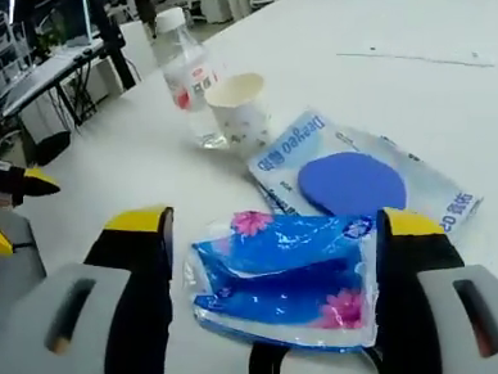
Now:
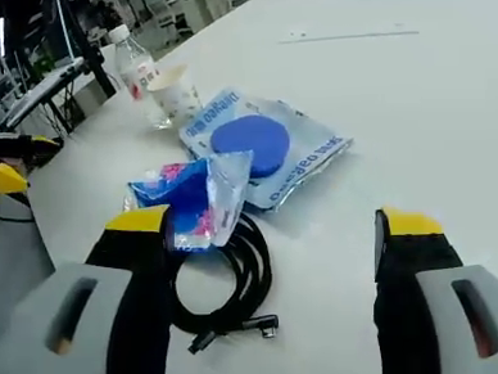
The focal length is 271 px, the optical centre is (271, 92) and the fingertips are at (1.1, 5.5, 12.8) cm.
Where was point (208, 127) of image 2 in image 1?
[288, 161]
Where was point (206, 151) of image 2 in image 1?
[292, 196]
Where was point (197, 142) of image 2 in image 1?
[277, 182]
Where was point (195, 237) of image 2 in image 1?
[321, 331]
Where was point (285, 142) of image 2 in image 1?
[401, 192]
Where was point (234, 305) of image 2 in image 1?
out of view
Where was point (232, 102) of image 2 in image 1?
[317, 128]
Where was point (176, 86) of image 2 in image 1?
[250, 105]
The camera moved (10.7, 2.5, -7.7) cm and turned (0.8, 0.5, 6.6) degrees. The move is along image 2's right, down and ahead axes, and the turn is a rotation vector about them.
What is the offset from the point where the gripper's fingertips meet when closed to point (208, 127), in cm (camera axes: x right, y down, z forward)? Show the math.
Match in image 1: (288, 161)
Lens distortion: small
With the camera's turn undone = (288, 161) rotated by (-0.8, -0.5, -6.6) degrees = (294, 163)
Disparity in x = 294 − 208 = 86 px
Pixels from centre = 294 − 271 = 23 px
Depth = (focal length × move right − pixels from centre × move ahead) ÷ disparity = (271 × 10.7 − 23 × (-7.7)) ÷ 86 = (2899.7 − (-177.1)) ÷ 86 = 3076.8 ÷ 86 = 35.8 cm
Right of the camera ≈ -8.5 cm
Down from the camera ≈ 4.8 cm
Offset = (right, down, depth) − fingertips = (-8.5, 4.8, 35.8) − (1.1, 5.5, 12.8) = (-9.6, -0.7, 23.0) cm
Would the fingertips close on that exact spot? no
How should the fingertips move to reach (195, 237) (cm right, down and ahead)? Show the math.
Match in image 1: (321, 331)
Lens distortion: too large to triangulate
Depth ≈ 19.1 cm
Right of the camera ≈ -6.2 cm
Down from the camera ≈ 11.7 cm
Offset = (right, down, depth) − fingertips = (-6.2, 11.7, 19.1) − (1.1, 5.5, 12.8) = (-7.3, 6.2, 6.3) cm
Would the fingertips close on that exact spot? no
